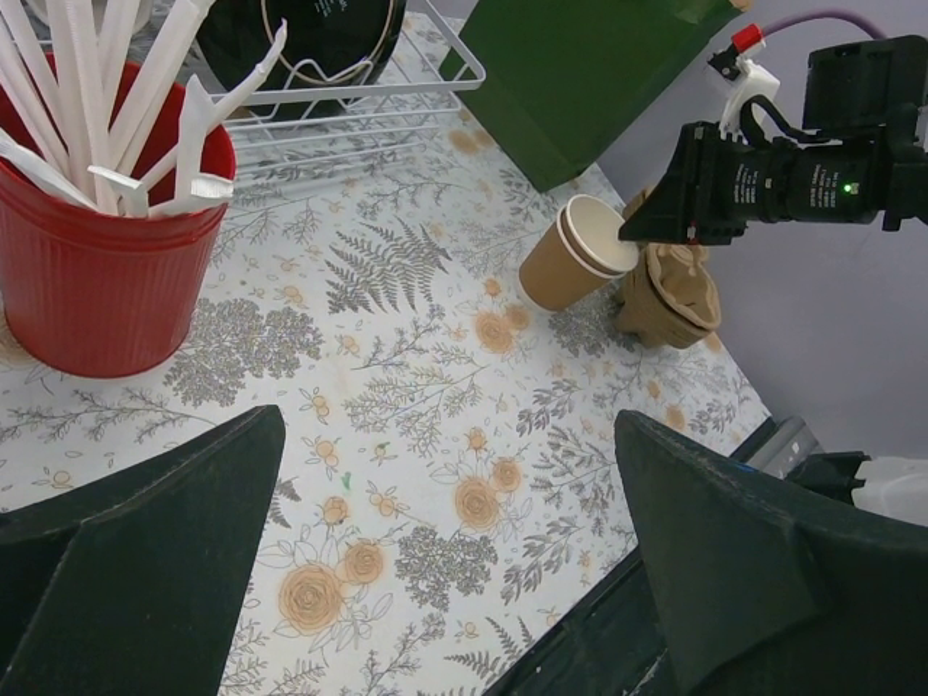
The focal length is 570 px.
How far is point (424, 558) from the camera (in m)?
0.405
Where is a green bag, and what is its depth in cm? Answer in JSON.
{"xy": [574, 65], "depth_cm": 61.6}
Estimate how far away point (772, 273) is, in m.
0.740
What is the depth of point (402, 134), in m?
0.625
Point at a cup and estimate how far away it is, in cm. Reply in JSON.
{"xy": [577, 257], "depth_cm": 51.9}
